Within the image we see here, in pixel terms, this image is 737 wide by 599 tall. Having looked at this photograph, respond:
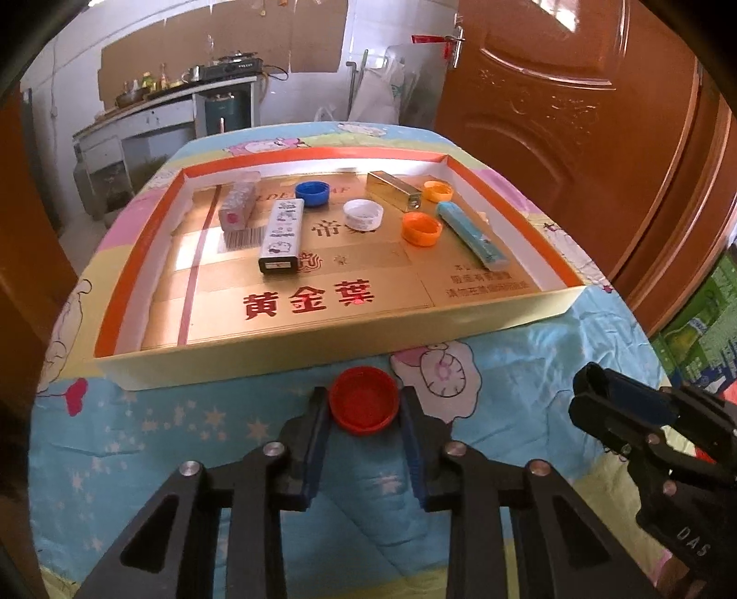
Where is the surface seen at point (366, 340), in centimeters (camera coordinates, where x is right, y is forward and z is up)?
(0.0, 12.8, -0.8)

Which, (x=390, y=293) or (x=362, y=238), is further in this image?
(x=362, y=238)

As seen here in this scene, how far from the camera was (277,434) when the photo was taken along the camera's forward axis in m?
0.113

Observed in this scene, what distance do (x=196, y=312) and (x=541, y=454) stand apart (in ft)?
0.679

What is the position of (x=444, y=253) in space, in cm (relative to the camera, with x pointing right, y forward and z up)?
(5.9, 20.3, 5.2)

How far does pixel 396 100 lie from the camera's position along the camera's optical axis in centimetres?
108.8

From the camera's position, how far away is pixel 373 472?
0.108 m

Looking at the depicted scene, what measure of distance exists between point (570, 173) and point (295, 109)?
1.752 metres

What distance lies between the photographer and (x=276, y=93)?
1318 millimetres

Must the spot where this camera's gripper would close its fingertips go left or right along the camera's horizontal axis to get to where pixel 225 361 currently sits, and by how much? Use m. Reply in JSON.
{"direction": "left", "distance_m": 0.060}

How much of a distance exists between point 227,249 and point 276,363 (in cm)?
10.8

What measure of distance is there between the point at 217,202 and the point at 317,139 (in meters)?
0.236

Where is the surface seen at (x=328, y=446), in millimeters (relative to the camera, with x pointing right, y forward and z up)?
(-16, 113, -53)

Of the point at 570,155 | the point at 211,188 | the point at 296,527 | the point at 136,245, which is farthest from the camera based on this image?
the point at 570,155

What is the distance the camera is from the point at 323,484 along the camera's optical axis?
102mm

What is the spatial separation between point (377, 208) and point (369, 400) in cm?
14.9

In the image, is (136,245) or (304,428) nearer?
(304,428)

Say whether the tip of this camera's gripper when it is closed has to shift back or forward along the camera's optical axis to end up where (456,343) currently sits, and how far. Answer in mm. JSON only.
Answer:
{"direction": "forward", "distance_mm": 21}

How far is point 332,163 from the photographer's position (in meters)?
0.264

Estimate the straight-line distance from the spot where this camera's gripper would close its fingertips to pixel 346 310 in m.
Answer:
0.051

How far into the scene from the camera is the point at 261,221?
20.5 centimetres

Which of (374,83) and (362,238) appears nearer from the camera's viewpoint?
(362,238)

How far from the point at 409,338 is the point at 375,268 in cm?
6.4

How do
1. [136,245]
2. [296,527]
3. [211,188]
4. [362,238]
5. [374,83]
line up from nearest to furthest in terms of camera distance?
[296,527], [136,245], [362,238], [211,188], [374,83]

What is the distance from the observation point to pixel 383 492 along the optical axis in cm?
10.3

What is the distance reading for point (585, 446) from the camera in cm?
11.7

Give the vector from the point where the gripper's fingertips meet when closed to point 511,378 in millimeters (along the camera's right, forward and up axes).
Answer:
(82, 12, 3)
